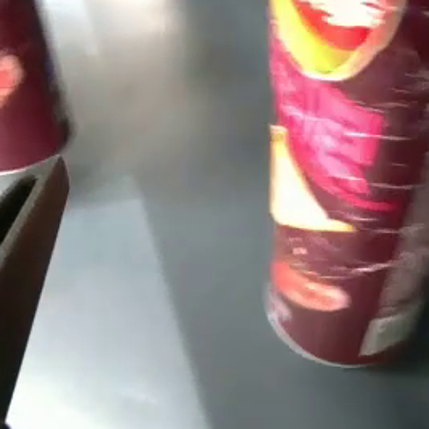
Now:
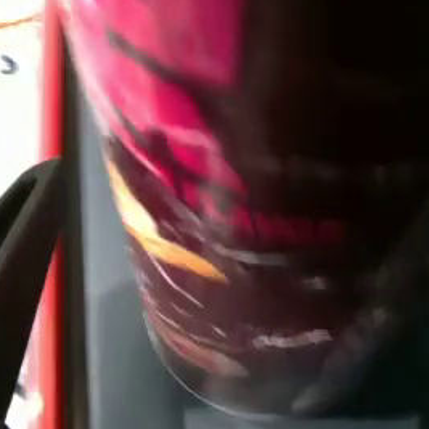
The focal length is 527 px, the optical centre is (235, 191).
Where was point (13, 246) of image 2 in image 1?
on the gripper
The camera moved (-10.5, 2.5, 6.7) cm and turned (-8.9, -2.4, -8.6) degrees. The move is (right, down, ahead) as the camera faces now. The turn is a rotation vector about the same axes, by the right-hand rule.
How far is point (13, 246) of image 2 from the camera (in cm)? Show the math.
In image 1: it moves with the camera, so can't triangulate
Estimated depth: about 9.2 cm
